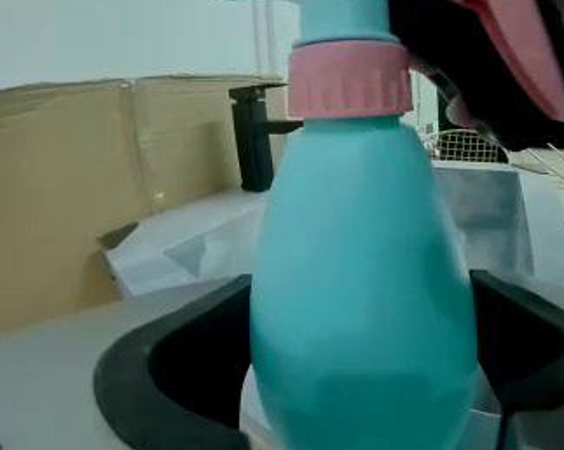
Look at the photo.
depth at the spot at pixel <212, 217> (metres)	0.384
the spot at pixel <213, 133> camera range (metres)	0.466
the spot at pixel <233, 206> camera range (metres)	0.411
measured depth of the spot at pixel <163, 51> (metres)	0.386
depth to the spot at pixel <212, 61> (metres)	0.453
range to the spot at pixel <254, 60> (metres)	0.512
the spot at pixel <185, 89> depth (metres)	0.410
